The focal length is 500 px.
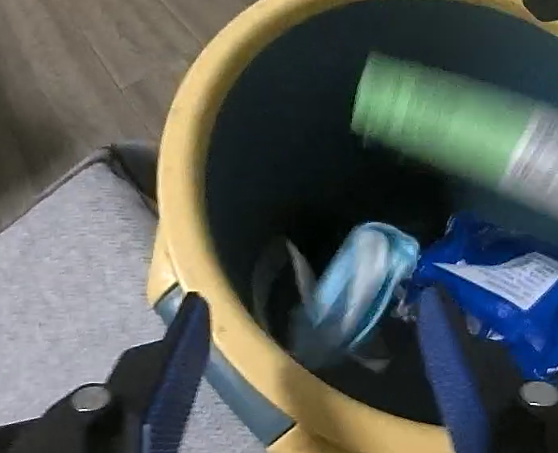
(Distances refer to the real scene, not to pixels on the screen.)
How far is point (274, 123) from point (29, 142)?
16.09 inches

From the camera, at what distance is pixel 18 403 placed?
0.188 metres

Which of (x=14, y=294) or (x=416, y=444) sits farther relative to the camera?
(x=14, y=294)

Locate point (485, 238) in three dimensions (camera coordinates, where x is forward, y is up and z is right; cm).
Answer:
(31.7, -1.0, 14.0)

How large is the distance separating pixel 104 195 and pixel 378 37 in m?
0.178

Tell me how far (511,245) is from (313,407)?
19.5 centimetres

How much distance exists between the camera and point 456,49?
0.280 m

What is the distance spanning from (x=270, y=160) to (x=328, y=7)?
95 millimetres

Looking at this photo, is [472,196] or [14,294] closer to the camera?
[14,294]

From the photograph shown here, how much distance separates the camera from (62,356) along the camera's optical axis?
0.196 metres

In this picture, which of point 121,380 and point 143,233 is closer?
point 121,380

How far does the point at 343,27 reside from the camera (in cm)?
26.0

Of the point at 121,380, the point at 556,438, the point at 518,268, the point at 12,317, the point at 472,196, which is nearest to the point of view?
the point at 556,438

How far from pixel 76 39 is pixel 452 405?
0.689 meters

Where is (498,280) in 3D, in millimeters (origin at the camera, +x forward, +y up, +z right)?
(251, -31, 119)

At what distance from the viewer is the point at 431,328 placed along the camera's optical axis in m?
0.104

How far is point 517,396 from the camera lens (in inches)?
2.92

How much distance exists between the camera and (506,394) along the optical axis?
0.075 metres

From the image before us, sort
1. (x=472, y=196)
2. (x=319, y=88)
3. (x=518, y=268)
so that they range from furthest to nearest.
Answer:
(x=472, y=196), (x=319, y=88), (x=518, y=268)

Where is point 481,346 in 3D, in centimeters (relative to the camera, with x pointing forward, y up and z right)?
(8.8, -2.4, 3.8)

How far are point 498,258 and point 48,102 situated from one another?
54.5cm

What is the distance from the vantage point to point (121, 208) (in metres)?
0.225

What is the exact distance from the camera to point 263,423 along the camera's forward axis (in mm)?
158
